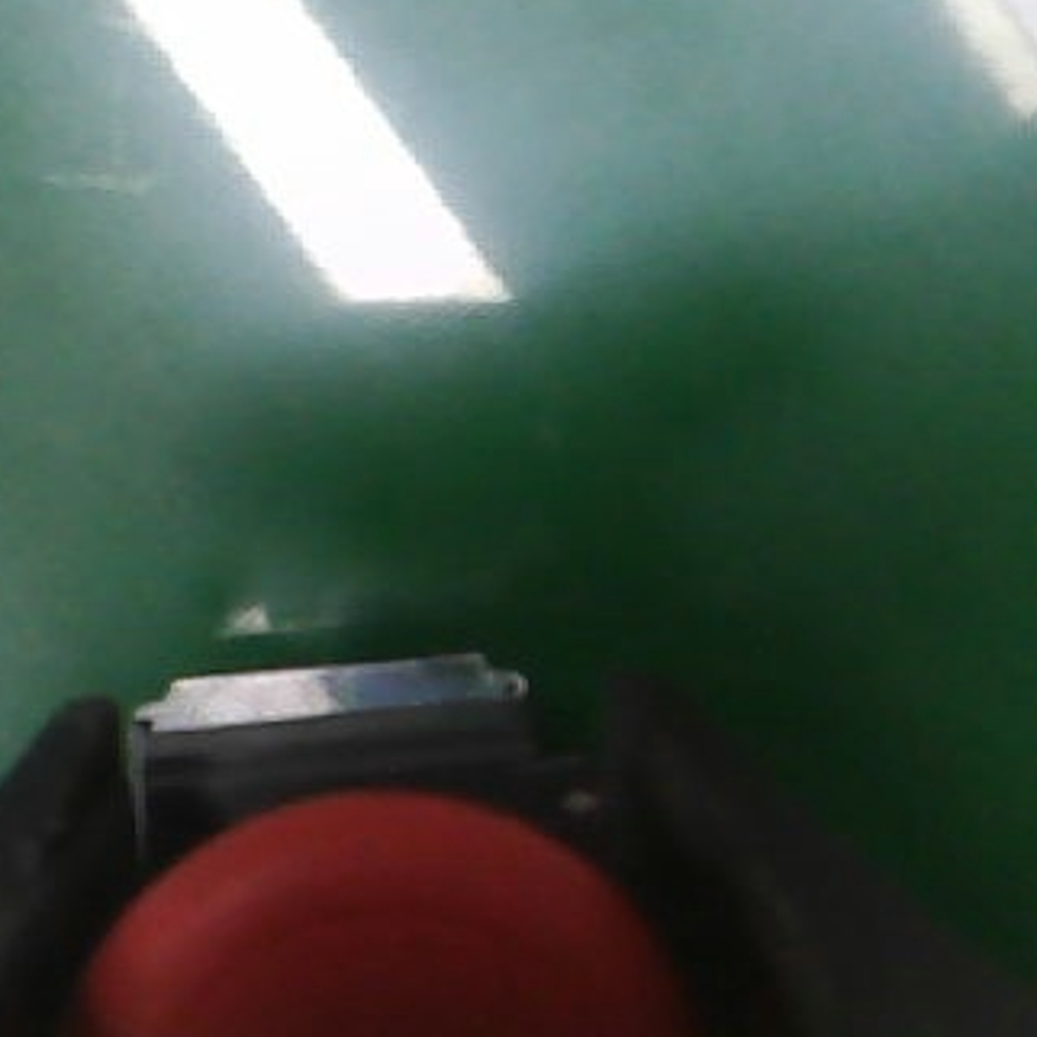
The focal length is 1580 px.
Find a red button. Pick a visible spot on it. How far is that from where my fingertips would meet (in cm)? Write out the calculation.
Where the fingertips would meet: pixel (394, 819), depth ≈ 11.7 cm
Red button: pixel (381, 993), depth ≈ 8.5 cm
Ahead = object depth − fingertip depth = 8.5 − 11.7 = -3.2 cm
Right of the fingertips ≈ -0.1 cm
Down from the fingertips ≈ 0.1 cm
Straight-line distance = √(ahead² + right² + down²) = √((-3.2)² + (-0.1)² + 0.1²) = 3.2 cm
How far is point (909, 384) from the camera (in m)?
0.165
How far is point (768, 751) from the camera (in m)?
0.167
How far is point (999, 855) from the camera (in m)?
0.165
